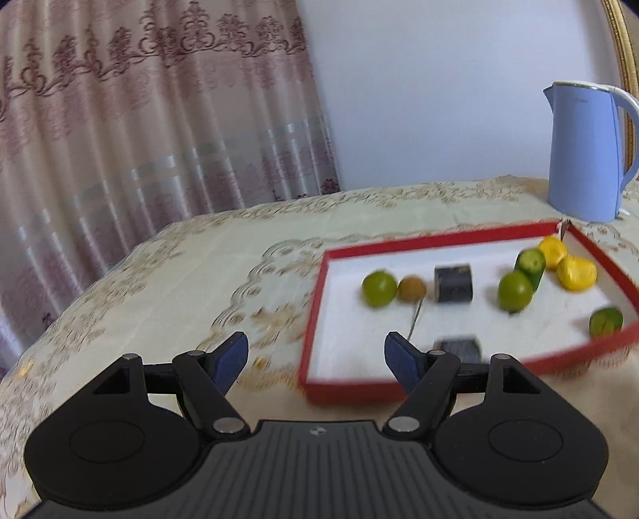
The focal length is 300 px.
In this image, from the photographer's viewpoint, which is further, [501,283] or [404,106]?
[404,106]

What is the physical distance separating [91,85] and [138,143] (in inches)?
10.17

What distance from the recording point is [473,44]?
31.74 inches

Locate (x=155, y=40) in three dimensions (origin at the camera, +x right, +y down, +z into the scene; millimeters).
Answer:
(-500, -691, 621)

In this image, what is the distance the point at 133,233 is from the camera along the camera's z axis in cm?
77.5

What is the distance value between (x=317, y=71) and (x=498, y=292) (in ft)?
4.171

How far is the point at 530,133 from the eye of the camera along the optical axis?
889 millimetres

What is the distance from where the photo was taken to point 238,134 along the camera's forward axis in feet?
3.164

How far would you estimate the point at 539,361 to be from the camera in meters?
0.150

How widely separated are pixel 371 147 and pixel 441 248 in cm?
103.7

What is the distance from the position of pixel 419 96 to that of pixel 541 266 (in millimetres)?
1066

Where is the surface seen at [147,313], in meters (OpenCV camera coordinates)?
(-0.235, 0.068, 0.361)

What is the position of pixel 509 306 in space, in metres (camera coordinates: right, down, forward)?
(0.171, 0.036, 0.224)

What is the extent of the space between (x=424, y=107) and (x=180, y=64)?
942 mm

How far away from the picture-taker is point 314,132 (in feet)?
4.152

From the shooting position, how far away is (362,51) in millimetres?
1005

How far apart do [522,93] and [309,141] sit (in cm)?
96.4

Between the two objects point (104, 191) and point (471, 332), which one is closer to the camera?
point (471, 332)

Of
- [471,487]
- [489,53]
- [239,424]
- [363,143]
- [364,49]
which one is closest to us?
[471,487]

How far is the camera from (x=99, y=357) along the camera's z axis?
0.956 ft

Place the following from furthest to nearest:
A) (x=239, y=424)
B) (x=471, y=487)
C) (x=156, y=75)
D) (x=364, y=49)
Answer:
(x=364, y=49), (x=156, y=75), (x=239, y=424), (x=471, y=487)

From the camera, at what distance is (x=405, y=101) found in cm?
105.7

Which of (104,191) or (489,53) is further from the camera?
(489,53)
